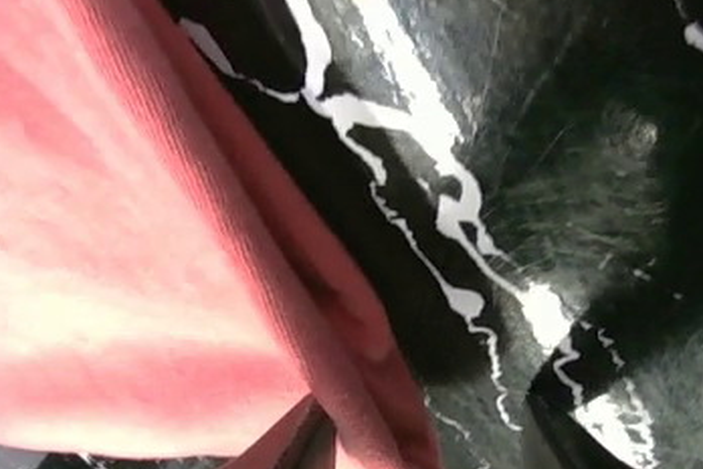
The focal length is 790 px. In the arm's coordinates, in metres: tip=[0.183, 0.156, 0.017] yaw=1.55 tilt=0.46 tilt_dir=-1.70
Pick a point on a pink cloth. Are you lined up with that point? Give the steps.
Pink cloth: pixel (39, 219)
Spot straight below the gripper: (427, 410)
Error right in the image ≈ -0.077 m
Error up in the image ≈ 0.026 m
Image right, in the arm's axes = (cos(yaw), sin(yaw)) = (cos(1.55), sin(1.55)) = (0.021, 1.000)
Image up, in the arm's axes = (-sin(yaw), cos(yaw)) = (-1.000, 0.021)
Move = error right · image right + error up · image up = -0.077 · (0.021, 1.000) + 0.026 · (-1.000, 0.021) = (-0.028, -0.076) m
New position = tip + move = (0.183, 0.156) + (-0.028, -0.076) = (0.155, 0.080) m
Length of the move = √((-0.028)² + (-0.076)²) = 0.081 m
Lined up (within 0.02 m)? 0.081 ≥ 0.02, so no
